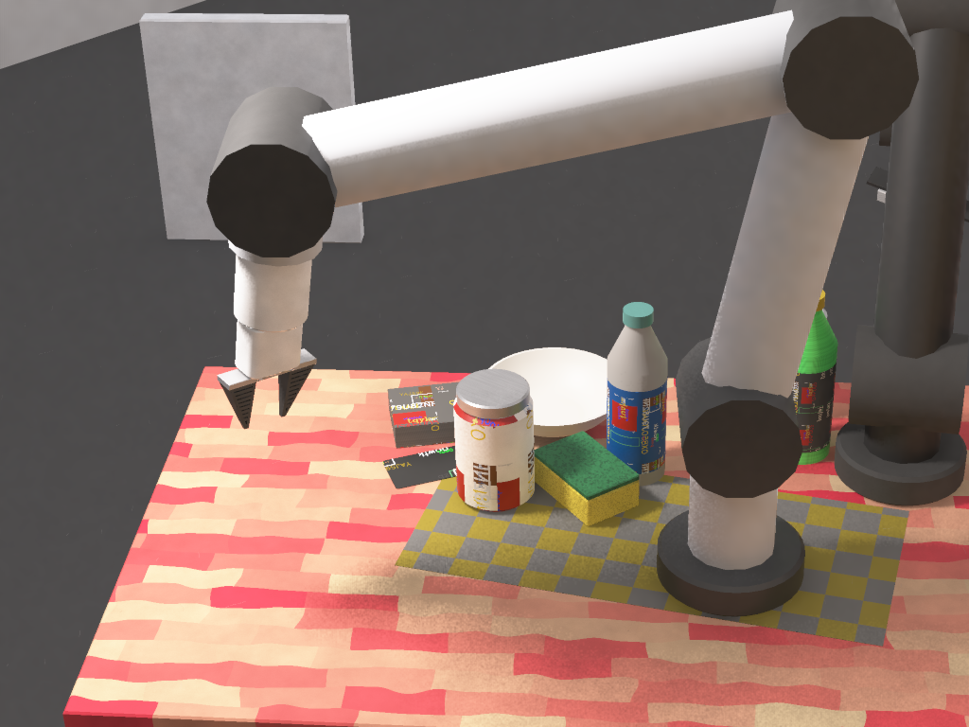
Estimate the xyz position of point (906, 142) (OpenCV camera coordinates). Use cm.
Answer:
(40.2, -21.1, 183.8)

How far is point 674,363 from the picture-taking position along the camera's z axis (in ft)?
12.13

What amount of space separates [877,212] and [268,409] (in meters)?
2.39

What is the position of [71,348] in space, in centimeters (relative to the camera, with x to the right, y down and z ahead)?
(-81.6, -2.9, 380.7)

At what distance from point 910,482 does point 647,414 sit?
0.881 feet

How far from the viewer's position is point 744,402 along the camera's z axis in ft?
5.50

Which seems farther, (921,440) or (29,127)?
(29,127)

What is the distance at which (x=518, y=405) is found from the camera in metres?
1.88

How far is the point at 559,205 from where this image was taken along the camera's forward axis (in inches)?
168.29

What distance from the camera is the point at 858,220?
4177mm

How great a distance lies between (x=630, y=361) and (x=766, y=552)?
238mm

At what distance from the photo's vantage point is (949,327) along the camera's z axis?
1.89 meters

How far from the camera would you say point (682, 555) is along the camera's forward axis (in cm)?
181.5

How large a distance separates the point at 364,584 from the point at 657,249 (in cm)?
233.8

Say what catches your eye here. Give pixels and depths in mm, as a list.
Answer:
- box (422, 415): 2046 mm
- bottle (638, 396): 1914 mm

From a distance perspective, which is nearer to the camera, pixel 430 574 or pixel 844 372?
pixel 430 574

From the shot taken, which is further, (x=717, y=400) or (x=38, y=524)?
(x=38, y=524)

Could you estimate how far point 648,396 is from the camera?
1.92 metres
